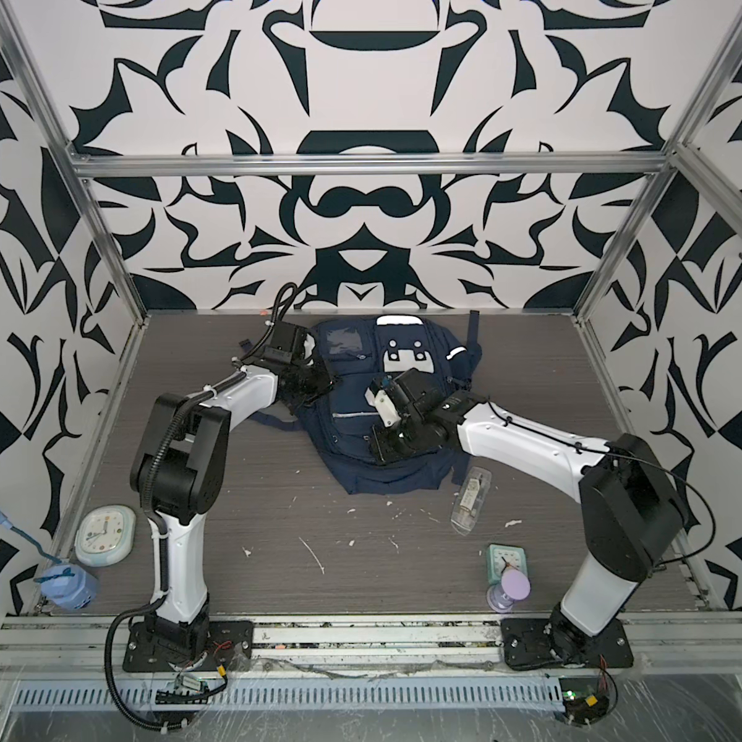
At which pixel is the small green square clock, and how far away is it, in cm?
(501, 558), 82.8 cm
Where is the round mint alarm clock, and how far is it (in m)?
(108, 527), 0.853 m
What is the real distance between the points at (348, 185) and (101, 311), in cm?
64.1
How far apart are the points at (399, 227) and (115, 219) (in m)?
0.650
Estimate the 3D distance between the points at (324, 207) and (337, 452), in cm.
54.3
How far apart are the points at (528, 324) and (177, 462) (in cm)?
101.6
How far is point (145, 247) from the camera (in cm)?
112.9
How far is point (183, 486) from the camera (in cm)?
53.6
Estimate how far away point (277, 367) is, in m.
0.755
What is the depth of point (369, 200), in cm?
104.1
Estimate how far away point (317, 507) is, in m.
0.910
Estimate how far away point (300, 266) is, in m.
1.171
